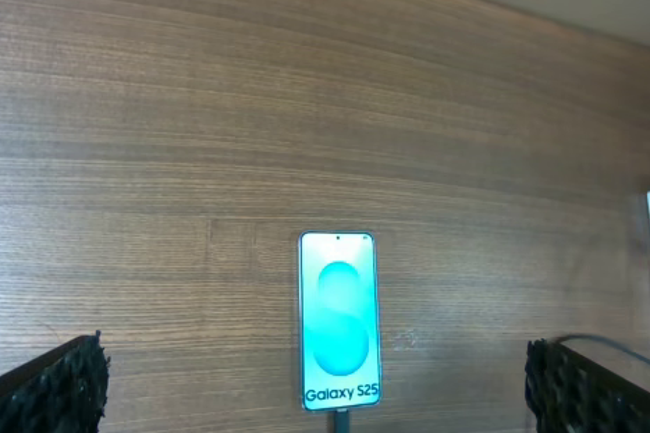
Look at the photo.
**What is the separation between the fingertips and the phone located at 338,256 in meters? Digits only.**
0.299

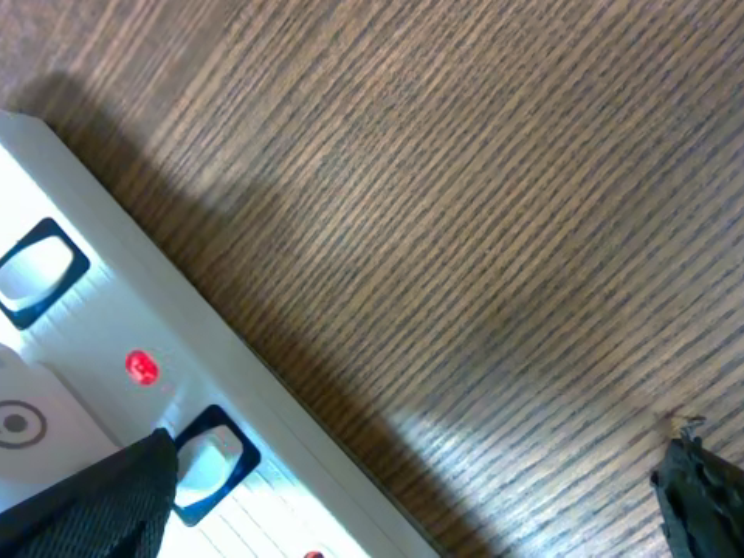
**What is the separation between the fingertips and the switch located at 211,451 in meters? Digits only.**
0.042

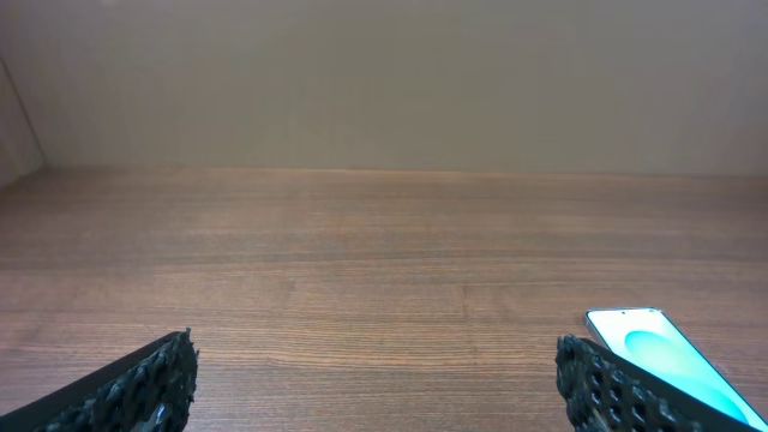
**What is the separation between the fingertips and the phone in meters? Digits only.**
0.316

